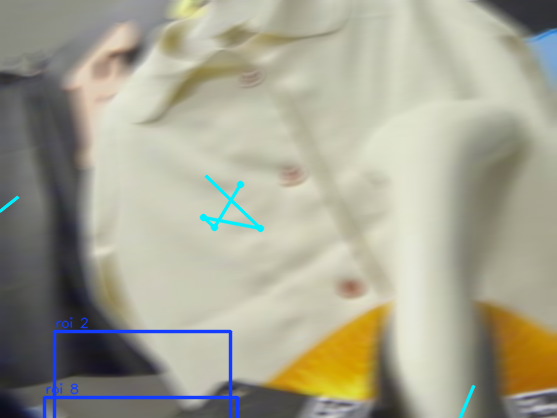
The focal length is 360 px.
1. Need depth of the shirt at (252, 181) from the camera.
274 millimetres
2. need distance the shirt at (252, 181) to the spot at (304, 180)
42 millimetres
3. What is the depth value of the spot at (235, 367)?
262 millimetres
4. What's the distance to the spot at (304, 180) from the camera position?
258 millimetres
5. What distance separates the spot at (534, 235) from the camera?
194 millimetres
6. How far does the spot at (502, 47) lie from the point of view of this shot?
212 millimetres
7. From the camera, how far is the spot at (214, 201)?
284 millimetres
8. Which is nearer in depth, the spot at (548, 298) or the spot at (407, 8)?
The spot at (548, 298)
